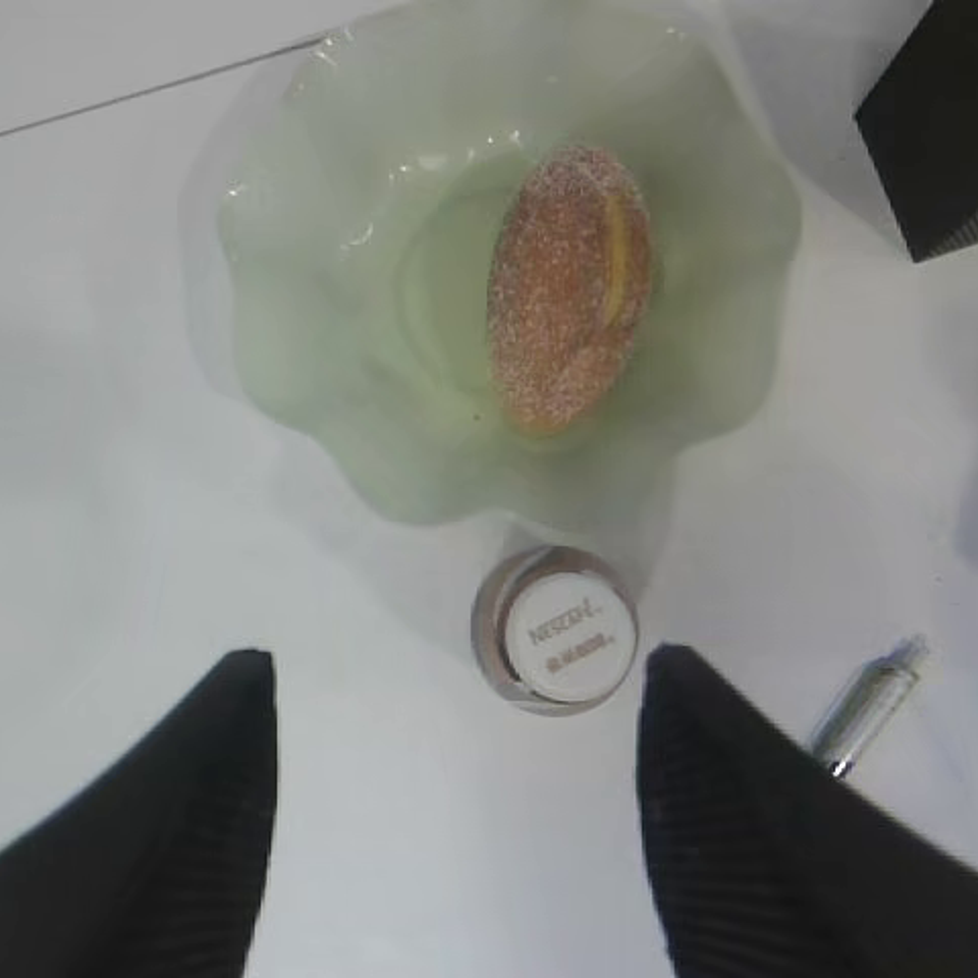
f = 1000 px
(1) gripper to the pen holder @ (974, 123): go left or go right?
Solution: From what I can see, right.
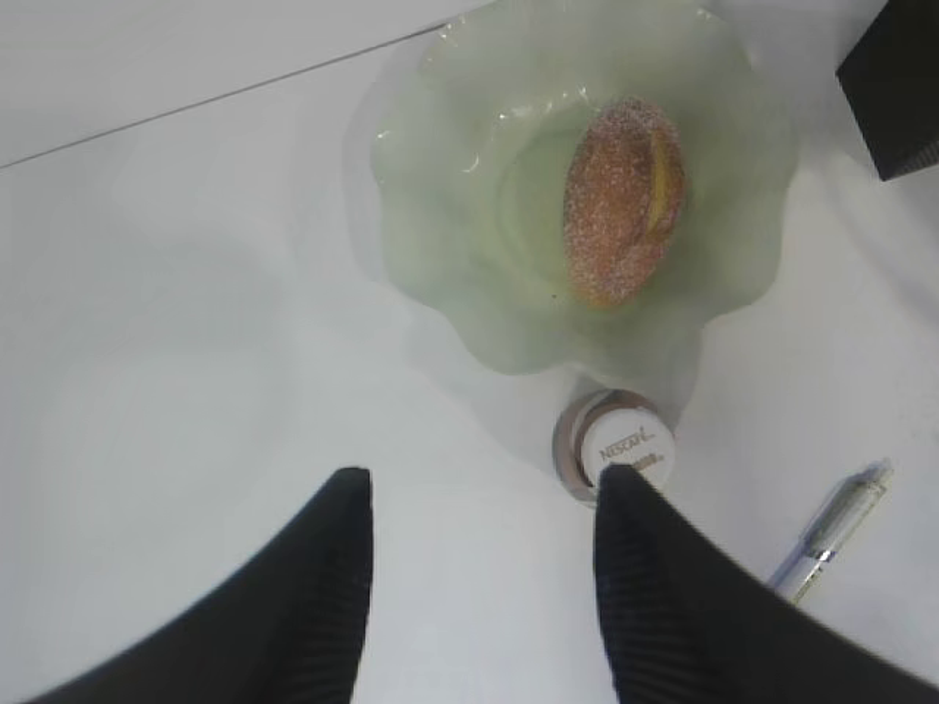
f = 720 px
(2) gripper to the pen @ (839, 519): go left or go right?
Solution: From what I can see, right.
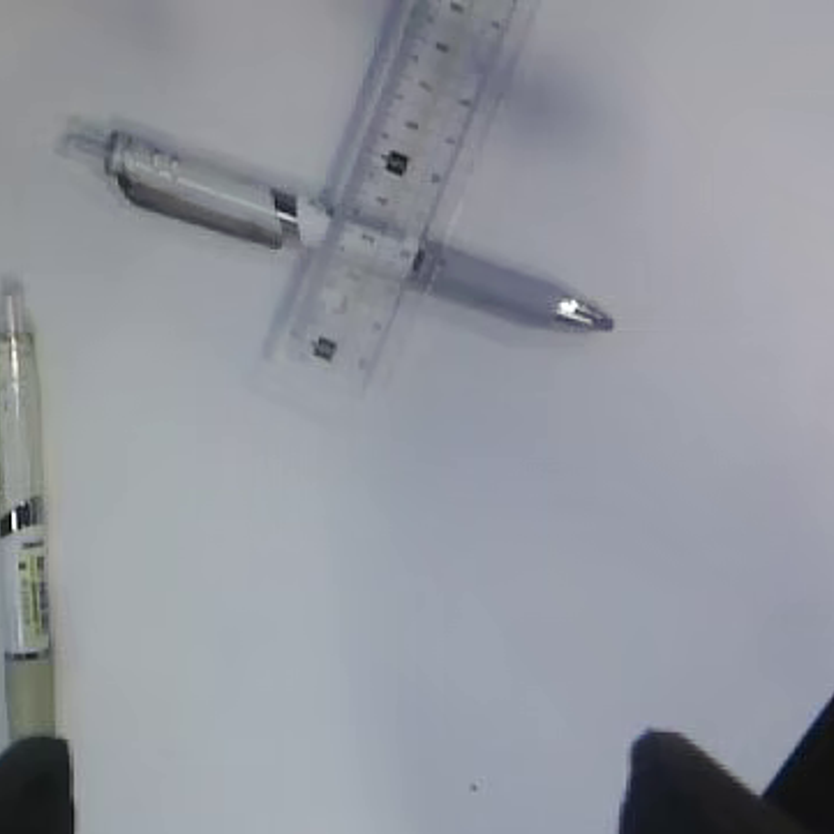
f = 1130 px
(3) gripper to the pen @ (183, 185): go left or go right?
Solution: From what I can see, left.
